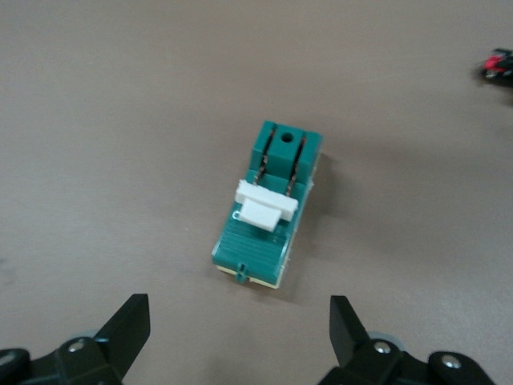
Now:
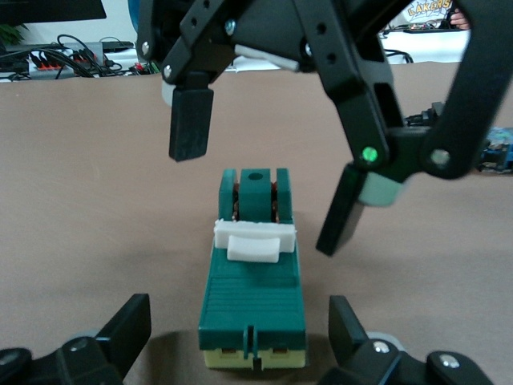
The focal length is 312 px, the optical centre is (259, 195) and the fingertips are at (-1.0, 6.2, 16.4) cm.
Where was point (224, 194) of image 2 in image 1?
[255, 151]
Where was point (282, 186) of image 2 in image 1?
[305, 156]
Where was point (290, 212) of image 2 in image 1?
[304, 181]
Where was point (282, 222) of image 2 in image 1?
[293, 189]
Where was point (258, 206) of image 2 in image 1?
[281, 165]
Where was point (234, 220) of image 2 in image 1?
[254, 183]
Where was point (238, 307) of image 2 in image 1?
[239, 248]
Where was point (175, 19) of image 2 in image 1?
out of view
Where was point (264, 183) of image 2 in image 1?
[291, 148]
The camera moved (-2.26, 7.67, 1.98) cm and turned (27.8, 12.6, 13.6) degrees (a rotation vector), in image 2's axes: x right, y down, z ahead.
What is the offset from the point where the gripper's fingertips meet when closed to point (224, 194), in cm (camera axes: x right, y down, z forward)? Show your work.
Same point in image 1: (255, 151)
Lens distortion: small
With the camera's turn undone = (255, 151) rotated by (-27.8, -12.6, -13.6) degrees = (190, 319)
Parallax in y = 319 − 194 = 125 px
Pixels from centre = 319 − 195 = 124 px
Depth = (focal length × move down − pixels from centre × move ahead) / parallax = (312 × 7.67 − 124 × 1.98) / 125 = (2393.04 − 245.52) / 125 = 2147.52 / 125 = 17.2 cm
Right of the camera = (x − centre x) × depth / focal length = (224 − 259) × 17.2 / 312 = -1.9 cm
Down from the camera = (y − centre y) × depth / focal length = (194 − 195) × 17.2 / 312 = -0.1 cm
From the fingertips = (right, down, depth) − fingertips = (-1.9, -0.1, 17.2) − (-1.0, 6.2, 16.4) = (-0.9, -6.3, 0.8) cm
Is that point where the fingertips would close? no
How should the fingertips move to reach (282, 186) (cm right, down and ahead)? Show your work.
Same point in image 1: (305, 156)
Lens distortion: small
With the camera's turn undone = (305, 156) rotated by (-27.8, -12.6, -13.6) degrees = (244, 310)
Parallax in y = 310 − 186 = 124 px
Pixels from centre = 310 − 195 = 115 px
Depth = (focal length × move down − pixels from centre × move ahead) / parallax = (312 × 7.67 − 115 × 1.98) / 124 = (2393.04 − 227.7) / 124 = 2165.34 / 124 = 17.5 cm
Right of the camera = (x − centre x) × depth / focal length = (282 − 259) × 17.5 / 312 = 1.3 cm
Down from the camera = (y − centre y) × depth / focal length = (186 − 195) × 17.5 / 312 = -0.5 cm
From the fingertips = (right, down, depth) − fingertips = (1.3, -0.5, 17.5) − (-1.0, 6.2, 16.4) = (2.3, -6.7, 1.1) cm
Is that point where the fingertips would close? no
